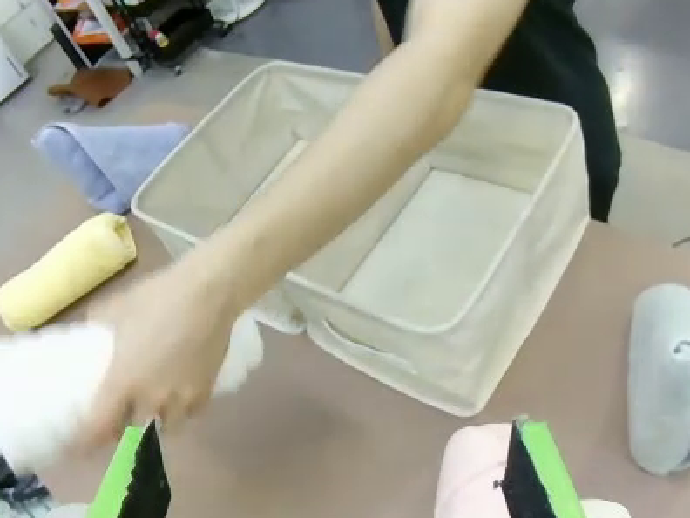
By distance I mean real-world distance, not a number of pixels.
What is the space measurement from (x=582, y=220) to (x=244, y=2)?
2967mm

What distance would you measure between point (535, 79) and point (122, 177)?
0.603 m

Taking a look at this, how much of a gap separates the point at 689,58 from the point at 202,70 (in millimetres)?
2172

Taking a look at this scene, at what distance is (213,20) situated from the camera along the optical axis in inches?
120.37

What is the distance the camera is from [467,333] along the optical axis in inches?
19.48

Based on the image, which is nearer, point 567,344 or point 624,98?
point 567,344

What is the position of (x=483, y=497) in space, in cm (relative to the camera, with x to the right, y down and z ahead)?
(10.7, 18.3, 45.7)

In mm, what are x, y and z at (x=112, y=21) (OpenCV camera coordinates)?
(-1153, -1190, 2877)

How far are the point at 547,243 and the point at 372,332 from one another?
7.46 inches

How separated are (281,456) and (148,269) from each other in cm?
36.1

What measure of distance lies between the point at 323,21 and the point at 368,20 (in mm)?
241

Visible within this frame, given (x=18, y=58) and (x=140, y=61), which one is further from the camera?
(x=18, y=58)

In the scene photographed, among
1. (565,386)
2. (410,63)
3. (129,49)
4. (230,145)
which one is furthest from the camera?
(129,49)

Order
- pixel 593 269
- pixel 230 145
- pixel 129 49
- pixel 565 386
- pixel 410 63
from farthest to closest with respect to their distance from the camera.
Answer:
pixel 129 49 → pixel 230 145 → pixel 593 269 → pixel 565 386 → pixel 410 63

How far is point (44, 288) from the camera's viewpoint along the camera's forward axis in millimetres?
806

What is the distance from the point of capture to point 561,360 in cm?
58.2

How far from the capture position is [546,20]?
25.87 inches

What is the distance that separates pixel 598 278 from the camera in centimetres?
62.2

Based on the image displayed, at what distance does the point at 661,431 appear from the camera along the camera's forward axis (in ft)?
1.510

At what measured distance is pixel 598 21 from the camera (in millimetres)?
2304

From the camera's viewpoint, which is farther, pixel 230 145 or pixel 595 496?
pixel 230 145

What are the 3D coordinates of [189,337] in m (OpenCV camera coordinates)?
(-0.105, 0.053, 0.415)

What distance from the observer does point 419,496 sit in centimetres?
54.4
